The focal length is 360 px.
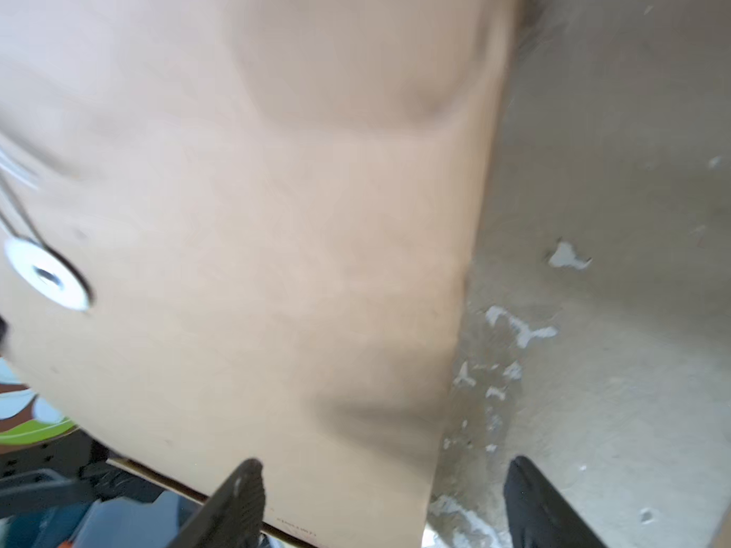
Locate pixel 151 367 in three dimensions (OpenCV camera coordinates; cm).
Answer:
(-7.9, 3.3, 13.6)

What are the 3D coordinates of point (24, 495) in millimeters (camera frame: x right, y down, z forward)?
(-351, 213, 382)

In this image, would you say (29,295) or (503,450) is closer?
(29,295)

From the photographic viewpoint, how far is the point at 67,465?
1.291 feet

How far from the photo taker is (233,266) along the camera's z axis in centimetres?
8.4

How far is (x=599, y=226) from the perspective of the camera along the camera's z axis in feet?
0.903

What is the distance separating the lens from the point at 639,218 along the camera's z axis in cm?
25.8

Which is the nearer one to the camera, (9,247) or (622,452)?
(9,247)

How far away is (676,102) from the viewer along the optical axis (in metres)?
0.267

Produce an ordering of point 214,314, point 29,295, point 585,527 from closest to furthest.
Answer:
point 585,527, point 214,314, point 29,295

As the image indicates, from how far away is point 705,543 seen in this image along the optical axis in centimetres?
18.4

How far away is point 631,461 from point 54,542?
102.9cm

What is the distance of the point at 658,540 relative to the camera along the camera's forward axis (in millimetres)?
197

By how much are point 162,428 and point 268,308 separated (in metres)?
0.125

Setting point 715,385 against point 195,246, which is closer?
point 195,246

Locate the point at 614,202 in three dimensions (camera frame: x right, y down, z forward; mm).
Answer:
(199, -53, 274)

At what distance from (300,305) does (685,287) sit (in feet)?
0.885

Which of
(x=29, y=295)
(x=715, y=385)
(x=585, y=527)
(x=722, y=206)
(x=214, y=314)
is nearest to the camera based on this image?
(x=585, y=527)

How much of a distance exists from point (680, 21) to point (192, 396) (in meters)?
0.434

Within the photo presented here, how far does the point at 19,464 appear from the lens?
1.278 ft

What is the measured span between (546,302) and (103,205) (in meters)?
0.291

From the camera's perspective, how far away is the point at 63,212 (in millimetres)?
90

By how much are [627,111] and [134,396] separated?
1.288 feet
